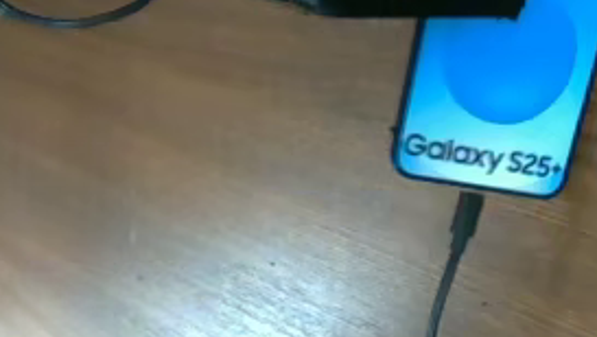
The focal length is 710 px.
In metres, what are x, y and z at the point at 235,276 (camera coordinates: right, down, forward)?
(-0.038, 0.068, 0.444)

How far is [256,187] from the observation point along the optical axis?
16.89 inches

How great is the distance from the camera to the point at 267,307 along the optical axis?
424 mm

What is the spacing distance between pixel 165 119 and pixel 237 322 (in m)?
0.14

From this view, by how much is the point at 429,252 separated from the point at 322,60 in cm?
12.1

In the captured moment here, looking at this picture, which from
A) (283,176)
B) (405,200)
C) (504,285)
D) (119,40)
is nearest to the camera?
(504,285)

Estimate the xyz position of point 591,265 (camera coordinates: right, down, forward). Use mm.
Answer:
(123, 41, 283)

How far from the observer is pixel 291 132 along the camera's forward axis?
407 millimetres

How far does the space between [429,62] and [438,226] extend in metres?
0.08

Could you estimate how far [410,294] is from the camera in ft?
1.15

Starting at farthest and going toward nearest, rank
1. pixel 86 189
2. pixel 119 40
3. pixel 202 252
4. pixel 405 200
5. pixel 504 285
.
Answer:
1. pixel 86 189
2. pixel 119 40
3. pixel 202 252
4. pixel 405 200
5. pixel 504 285

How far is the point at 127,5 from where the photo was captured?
0.52m

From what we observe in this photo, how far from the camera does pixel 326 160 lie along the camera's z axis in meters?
0.39

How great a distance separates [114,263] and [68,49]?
16.8 cm

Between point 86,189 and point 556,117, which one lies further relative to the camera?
point 86,189

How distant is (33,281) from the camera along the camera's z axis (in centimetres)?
63.0

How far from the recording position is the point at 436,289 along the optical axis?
0.34 m

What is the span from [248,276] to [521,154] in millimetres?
206

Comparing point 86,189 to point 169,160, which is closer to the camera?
point 169,160

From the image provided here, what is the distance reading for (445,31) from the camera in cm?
29.9

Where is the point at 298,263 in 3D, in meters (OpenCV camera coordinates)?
(0.001, 0.055, 0.405)

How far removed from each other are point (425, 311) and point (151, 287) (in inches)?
9.14

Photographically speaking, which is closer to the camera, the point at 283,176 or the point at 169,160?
the point at 283,176
